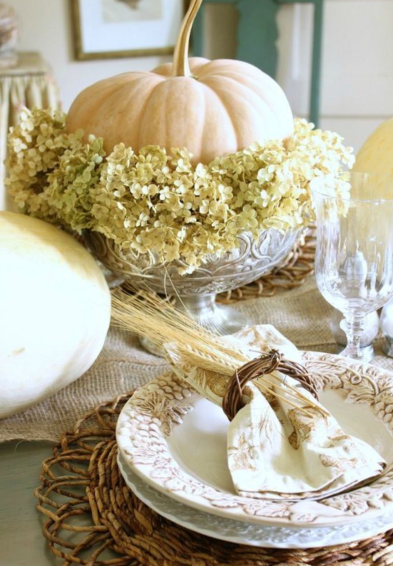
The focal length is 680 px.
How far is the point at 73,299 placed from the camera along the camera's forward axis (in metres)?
0.79

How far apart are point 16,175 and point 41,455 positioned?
402 millimetres

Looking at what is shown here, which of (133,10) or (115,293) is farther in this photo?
(133,10)

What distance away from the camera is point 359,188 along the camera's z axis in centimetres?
88

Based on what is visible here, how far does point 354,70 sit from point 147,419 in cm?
242

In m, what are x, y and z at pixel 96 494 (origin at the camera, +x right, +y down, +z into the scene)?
(-0.09, 0.20, 0.64)

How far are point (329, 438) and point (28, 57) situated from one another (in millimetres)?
2364

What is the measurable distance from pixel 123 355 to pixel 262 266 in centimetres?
22

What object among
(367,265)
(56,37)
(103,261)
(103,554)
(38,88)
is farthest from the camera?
(56,37)

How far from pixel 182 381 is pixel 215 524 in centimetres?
20

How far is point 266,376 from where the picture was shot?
25.6 inches

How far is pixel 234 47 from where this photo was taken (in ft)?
9.09

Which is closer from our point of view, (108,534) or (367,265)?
(108,534)

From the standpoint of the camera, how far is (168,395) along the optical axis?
71cm

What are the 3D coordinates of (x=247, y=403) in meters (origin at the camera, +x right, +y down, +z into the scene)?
(0.05, 0.11, 0.62)

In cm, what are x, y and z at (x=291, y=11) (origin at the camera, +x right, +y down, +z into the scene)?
(37, -105, 265)

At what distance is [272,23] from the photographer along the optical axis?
101 inches

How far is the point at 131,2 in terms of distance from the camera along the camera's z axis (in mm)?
2753

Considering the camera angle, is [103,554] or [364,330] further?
[364,330]

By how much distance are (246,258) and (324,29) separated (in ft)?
7.02

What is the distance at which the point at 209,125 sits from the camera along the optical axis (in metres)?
0.84

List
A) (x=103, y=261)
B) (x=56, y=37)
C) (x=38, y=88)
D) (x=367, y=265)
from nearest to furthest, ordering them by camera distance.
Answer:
(x=367, y=265) < (x=103, y=261) < (x=38, y=88) < (x=56, y=37)

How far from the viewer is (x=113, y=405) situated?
2.59 ft
